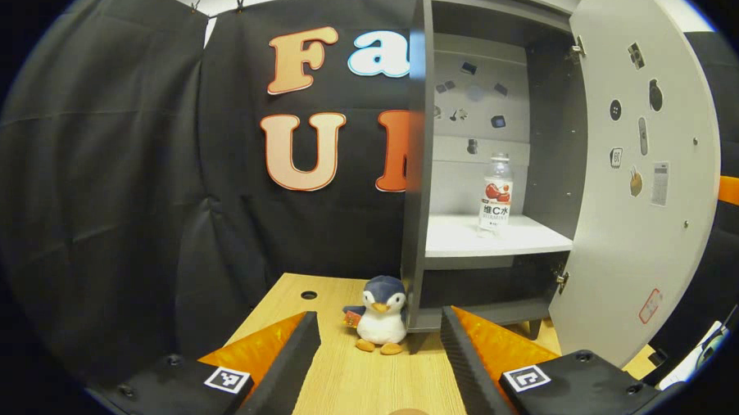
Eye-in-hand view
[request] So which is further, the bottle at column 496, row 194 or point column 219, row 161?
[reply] point column 219, row 161
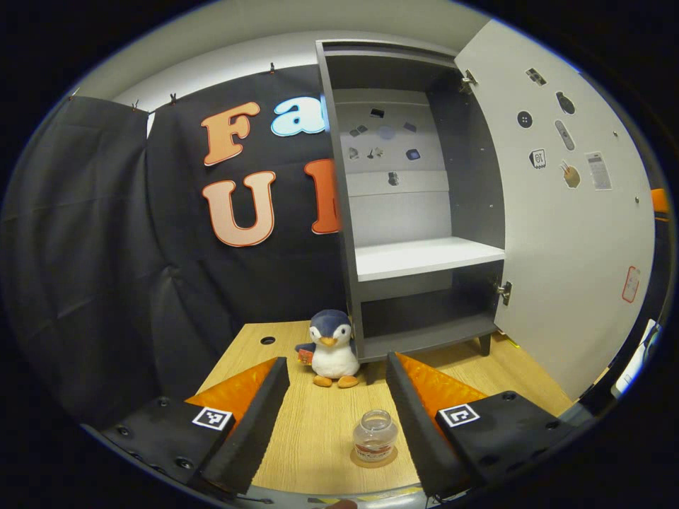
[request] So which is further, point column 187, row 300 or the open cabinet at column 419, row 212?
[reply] point column 187, row 300
